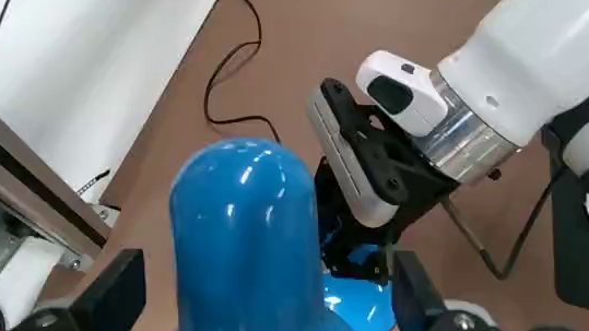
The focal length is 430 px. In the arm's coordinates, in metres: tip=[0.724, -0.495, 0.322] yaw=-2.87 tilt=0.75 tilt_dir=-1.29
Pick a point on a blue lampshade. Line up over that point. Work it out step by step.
Blue lampshade: at (248, 234)
Going straight down, the gripper lands at: (271, 256)
Error right in the picture ≈ -0.006 m
Error up in the picture ≈ -0.002 m
Picture right, in the arm's axes = (cos(yaw), sin(yaw)) = (cos(-2.87), sin(-2.87)) = (-0.963, -0.268)
Picture up, in the arm's axes = (-sin(yaw), cos(yaw)) = (0.268, -0.963)
Move = error right × picture right + error up × picture up = -0.006 × (-0.963, -0.268) + (-0.002) × (0.268, -0.963) = (0.005, 0.004) m
New position = tip + move = (0.724, -0.495) + (0.005, 0.004) = (0.729, -0.491) m
Distance to move = √(0.005² + 0.004²) = 0.006 m
Already lined up (within 0.02 m)? 0.006 < 0.02, so yes
